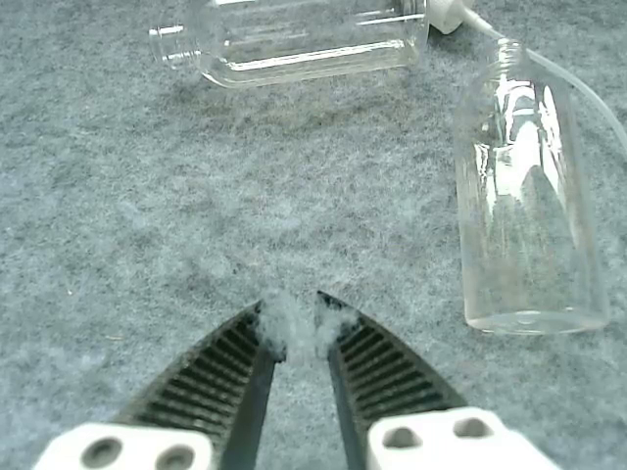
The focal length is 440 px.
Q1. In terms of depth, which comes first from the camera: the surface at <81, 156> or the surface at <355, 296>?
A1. the surface at <355, 296>

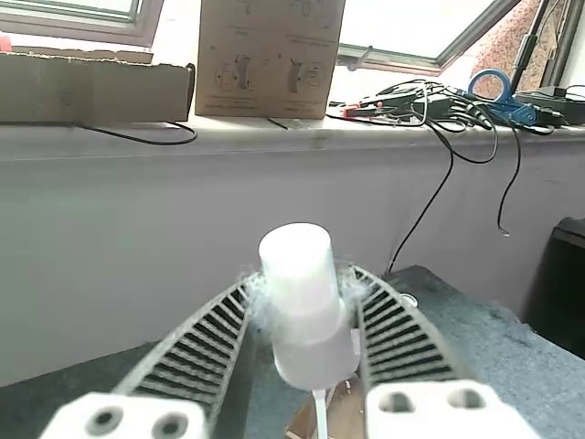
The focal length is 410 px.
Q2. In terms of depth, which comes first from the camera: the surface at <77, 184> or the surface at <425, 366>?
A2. the surface at <425, 366>

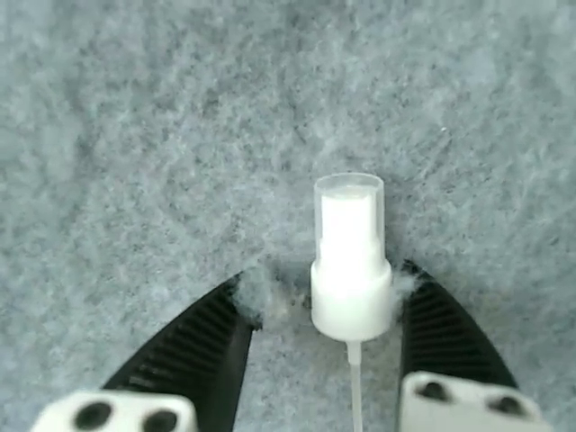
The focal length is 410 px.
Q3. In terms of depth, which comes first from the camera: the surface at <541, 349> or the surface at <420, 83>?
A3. the surface at <420, 83>

